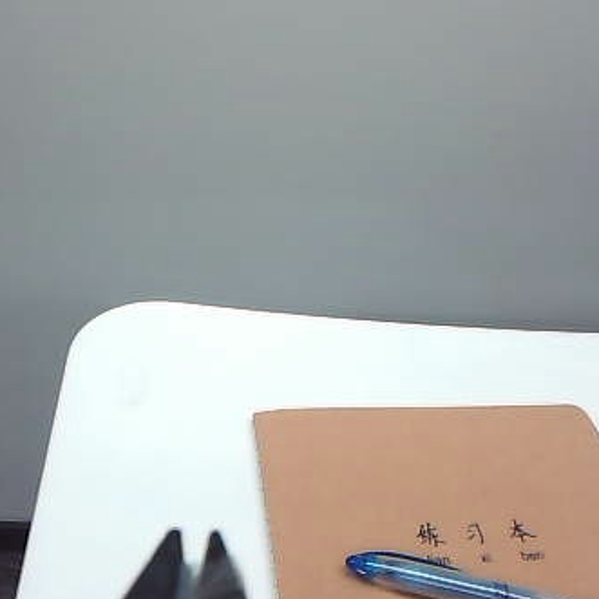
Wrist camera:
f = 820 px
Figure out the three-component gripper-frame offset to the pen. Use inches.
2.3 in to the right; 8.1 in down; 6.5 in forward
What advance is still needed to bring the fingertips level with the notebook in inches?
8.6 in
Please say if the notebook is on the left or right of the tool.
right
